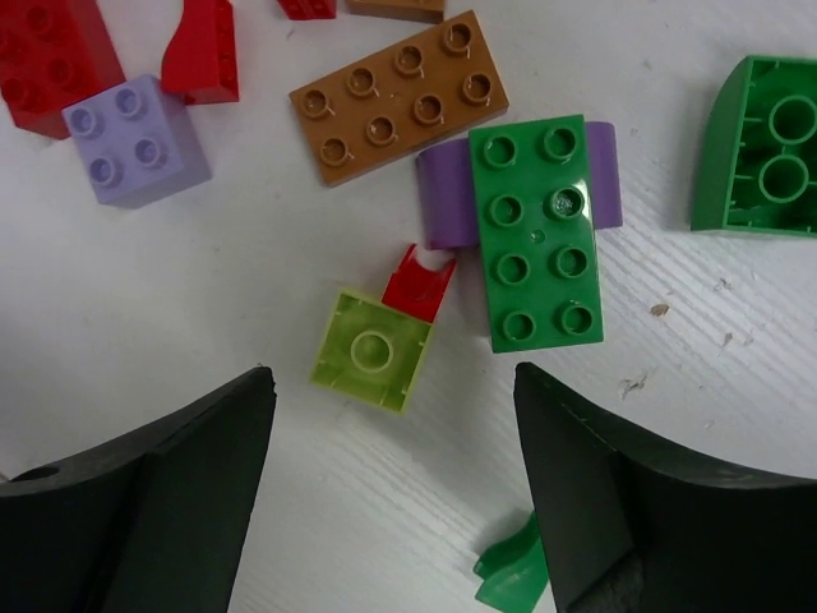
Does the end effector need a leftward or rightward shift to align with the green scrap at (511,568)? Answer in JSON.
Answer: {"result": "right"}
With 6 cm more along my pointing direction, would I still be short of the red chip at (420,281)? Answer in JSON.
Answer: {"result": false}
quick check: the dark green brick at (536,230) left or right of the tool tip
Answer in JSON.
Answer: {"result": "right"}
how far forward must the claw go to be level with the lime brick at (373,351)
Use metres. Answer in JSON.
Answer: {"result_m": 0.009}
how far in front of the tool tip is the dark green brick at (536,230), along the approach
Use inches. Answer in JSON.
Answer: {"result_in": 1.0}
